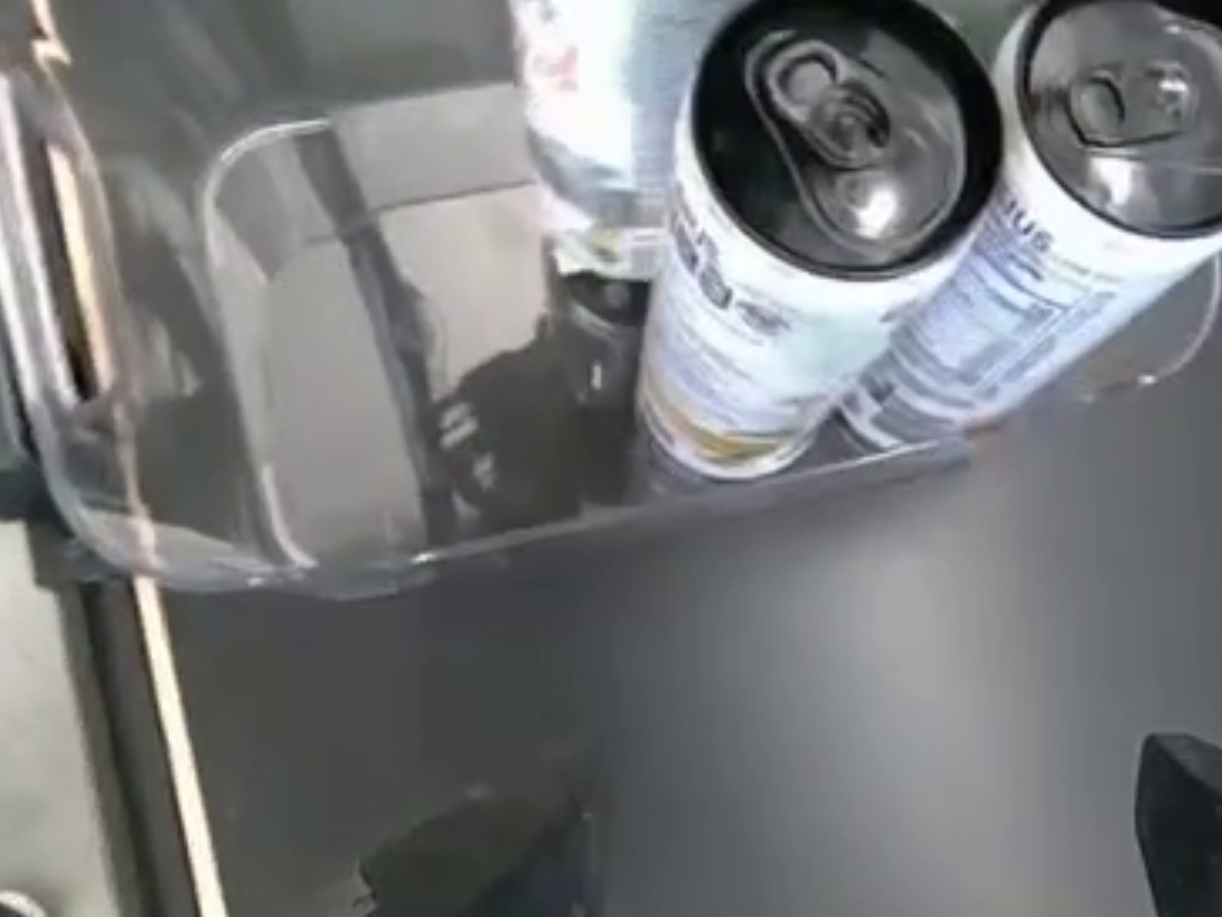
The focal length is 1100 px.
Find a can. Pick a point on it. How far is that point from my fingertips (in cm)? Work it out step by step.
Where the fingertips would meet: pixel (880, 787), depth ~ 10.9 cm
Can: pixel (840, 115), depth ~ 18.9 cm
Ahead = object depth - fingertip depth = 18.9 - 10.9 = 8.0 cm
Right of the fingertips ~ 0.1 cm
Down from the fingertips ~ -10.3 cm
Straight-line distance = sqrt(ahead**2 + right**2 + down**2) = sqrt(8.0**2 + 0.1**2 + (-10.3)**2) = 13.0 cm
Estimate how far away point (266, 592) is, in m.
0.32
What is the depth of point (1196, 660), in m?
0.36
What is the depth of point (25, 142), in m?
0.24
